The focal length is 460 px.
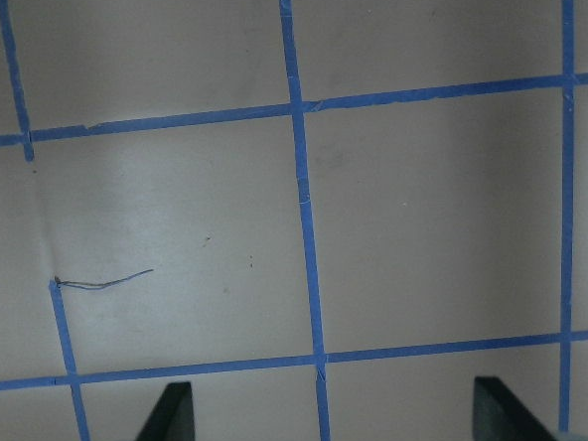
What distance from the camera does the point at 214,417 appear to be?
0.467 m

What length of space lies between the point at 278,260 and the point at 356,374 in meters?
0.140

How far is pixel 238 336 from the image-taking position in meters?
0.450

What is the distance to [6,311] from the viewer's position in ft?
1.474

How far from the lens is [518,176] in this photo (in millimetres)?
416

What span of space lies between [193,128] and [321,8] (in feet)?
0.501

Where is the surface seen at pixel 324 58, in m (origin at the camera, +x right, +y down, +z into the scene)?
(0.026, -0.142, 0.401)

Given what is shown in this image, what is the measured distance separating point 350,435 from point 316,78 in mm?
352

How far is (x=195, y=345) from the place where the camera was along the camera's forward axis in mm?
453

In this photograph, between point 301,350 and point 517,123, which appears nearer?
point 517,123

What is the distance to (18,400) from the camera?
0.467m

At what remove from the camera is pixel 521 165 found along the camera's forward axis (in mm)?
414

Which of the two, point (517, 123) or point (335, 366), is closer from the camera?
point (517, 123)

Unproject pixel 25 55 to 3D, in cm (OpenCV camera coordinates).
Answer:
(-23.6, -14.5, 40.5)

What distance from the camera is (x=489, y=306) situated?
0.439 m

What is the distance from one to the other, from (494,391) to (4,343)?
1.567ft

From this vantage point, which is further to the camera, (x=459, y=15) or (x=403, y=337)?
(x=403, y=337)

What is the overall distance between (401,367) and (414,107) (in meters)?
0.251

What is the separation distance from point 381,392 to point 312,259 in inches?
6.08

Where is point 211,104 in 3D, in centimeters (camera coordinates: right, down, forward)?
(-7.4, -10.3, 41.0)

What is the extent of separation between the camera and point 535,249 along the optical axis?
428mm
